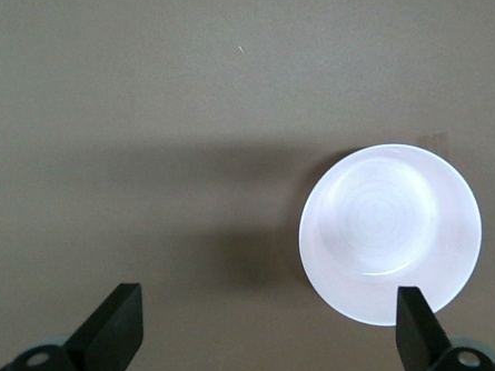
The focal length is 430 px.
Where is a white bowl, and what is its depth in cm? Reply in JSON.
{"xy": [389, 221], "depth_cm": 32.2}
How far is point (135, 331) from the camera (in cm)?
14.4
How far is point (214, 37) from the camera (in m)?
0.306
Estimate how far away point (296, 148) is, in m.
0.315
